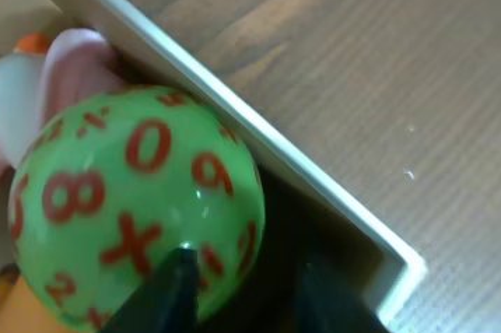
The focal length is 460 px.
Query: Suppose the green ball gets bumped leftward in the photo. Does that move it toward the centre?
Result: No.
Query: Which side, right or left, should the arm veer to deliberately nudge the green ball?
Result: Left.
